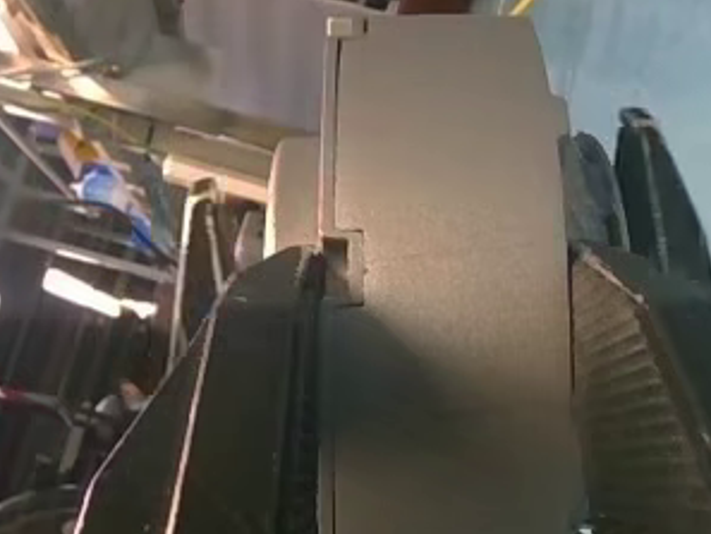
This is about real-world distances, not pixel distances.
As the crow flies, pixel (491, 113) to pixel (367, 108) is 0.014 m.
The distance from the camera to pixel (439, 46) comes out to 0.107 m.
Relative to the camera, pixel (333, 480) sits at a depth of 0.097 m.
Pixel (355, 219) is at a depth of 0.098 m.
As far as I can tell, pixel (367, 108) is 0.104 m from the camera.
